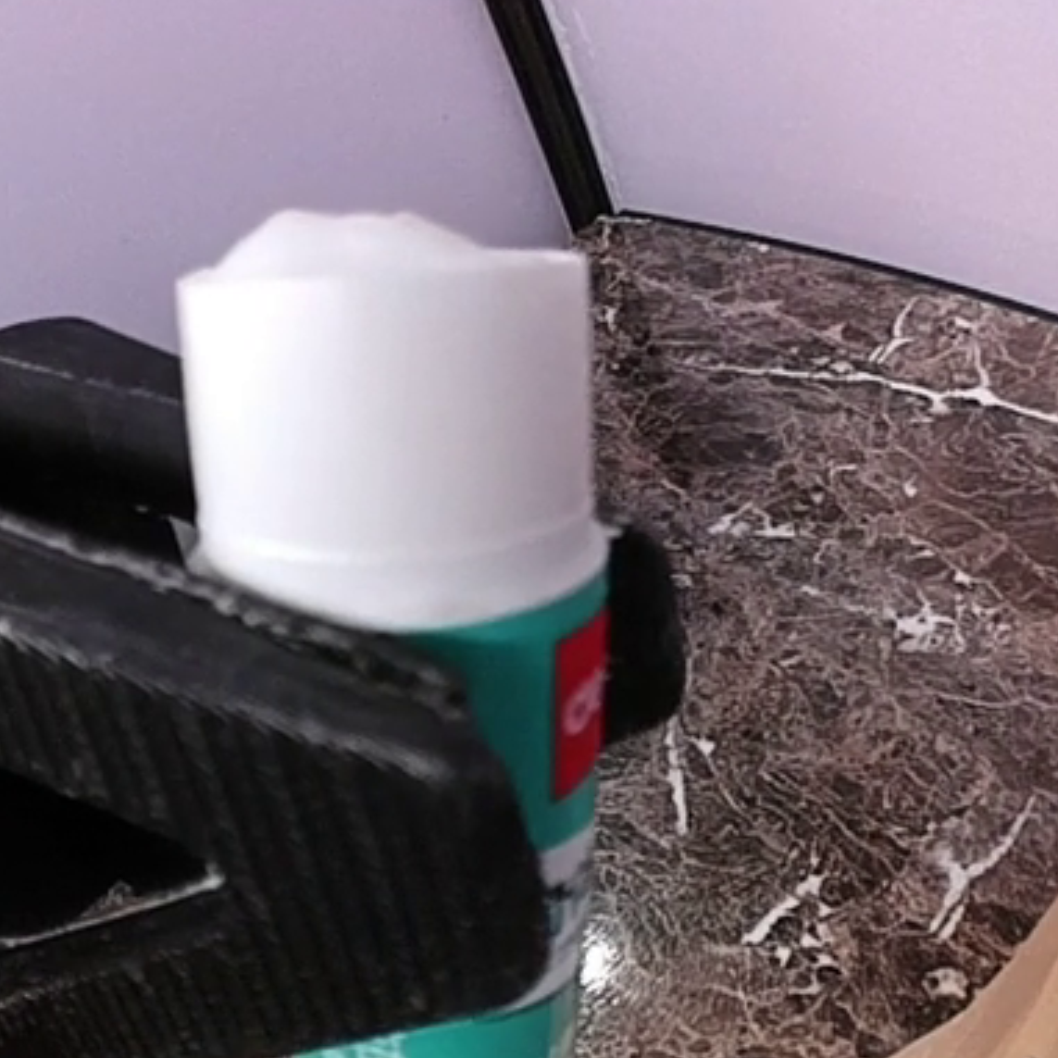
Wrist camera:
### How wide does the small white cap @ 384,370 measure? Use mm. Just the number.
20

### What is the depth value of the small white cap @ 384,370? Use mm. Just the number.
41

